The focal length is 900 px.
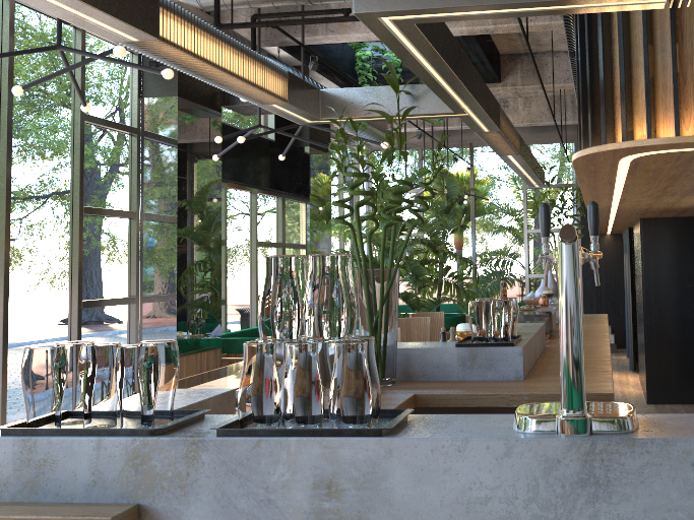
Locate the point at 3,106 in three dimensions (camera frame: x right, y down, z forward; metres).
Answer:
(-2.58, -1.18, 7.22)

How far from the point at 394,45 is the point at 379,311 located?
142cm

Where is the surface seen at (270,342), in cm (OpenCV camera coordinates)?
(-18, 19, 221)

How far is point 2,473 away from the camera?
2341 mm

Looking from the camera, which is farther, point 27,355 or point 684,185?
point 684,185

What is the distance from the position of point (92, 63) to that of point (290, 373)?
690 centimetres

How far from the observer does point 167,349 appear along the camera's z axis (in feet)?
7.88

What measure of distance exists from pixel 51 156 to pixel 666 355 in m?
6.40

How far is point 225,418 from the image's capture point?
8.06 feet

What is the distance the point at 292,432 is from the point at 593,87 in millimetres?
2216

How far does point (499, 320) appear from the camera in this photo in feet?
13.6

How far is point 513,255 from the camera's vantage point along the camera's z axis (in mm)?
16267

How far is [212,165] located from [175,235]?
1107mm

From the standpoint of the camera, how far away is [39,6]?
2.55 meters

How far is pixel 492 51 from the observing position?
36.8 ft

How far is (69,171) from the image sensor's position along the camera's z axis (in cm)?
811

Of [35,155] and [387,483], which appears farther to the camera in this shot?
[35,155]

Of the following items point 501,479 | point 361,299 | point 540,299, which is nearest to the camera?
point 501,479

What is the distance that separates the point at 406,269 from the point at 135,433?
35.7 ft

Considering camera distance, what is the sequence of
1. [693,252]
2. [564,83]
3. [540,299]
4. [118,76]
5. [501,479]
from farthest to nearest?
1. [564,83]
2. [693,252]
3. [118,76]
4. [540,299]
5. [501,479]

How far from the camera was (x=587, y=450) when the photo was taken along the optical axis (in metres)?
1.95

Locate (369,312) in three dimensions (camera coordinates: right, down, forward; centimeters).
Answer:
(10, 23, 403)

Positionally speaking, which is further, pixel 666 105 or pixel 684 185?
pixel 684 185
